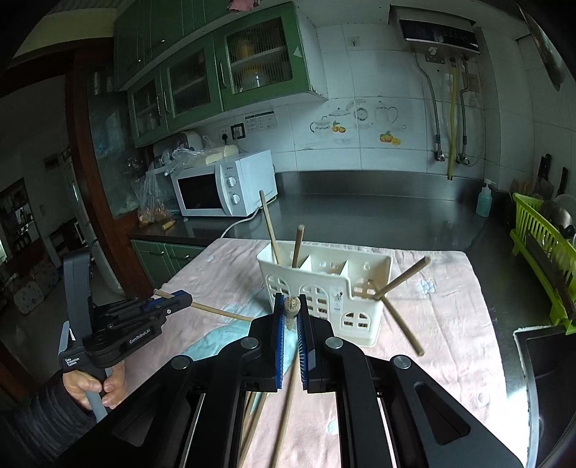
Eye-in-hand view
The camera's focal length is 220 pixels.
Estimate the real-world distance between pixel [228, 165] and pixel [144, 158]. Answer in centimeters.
Just about 86.9 cm.

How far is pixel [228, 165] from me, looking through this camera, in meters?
The camera is 0.813 m from pixel [228, 165].

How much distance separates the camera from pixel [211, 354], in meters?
Approximately 0.342 m.

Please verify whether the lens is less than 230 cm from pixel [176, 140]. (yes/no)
yes

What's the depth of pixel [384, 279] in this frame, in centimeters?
Estimated at 28.6 cm.

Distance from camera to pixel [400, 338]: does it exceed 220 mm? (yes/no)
yes

